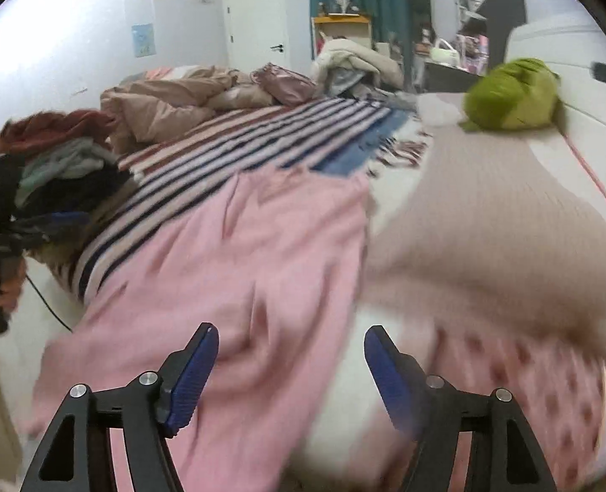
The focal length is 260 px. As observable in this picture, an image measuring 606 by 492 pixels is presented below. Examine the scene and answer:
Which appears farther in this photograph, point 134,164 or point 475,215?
point 134,164

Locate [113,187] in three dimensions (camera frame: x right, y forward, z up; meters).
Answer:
(-0.371, 0.404, 0.122)

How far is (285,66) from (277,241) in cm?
331.9

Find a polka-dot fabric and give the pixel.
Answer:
(539,380)

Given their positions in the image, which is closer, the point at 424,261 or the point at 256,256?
the point at 424,261

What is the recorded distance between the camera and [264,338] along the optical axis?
0.213m

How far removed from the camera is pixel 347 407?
16.4 cm

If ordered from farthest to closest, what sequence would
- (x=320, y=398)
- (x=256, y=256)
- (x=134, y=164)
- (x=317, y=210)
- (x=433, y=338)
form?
(x=134, y=164) → (x=317, y=210) → (x=256, y=256) → (x=433, y=338) → (x=320, y=398)

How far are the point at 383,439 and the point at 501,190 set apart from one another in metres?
0.281

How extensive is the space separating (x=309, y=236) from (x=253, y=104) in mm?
1023

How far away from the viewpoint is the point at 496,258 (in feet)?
0.618

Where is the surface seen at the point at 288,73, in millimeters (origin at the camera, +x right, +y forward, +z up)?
(-57, 1027, 818)

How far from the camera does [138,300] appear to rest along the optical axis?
0.815ft

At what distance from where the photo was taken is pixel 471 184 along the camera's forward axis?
26.5cm

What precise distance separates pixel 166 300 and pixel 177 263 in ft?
0.174

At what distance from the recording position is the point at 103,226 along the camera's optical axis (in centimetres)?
38.7

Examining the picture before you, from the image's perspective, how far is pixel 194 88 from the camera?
87.4cm

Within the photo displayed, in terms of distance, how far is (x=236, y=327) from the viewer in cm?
21.5
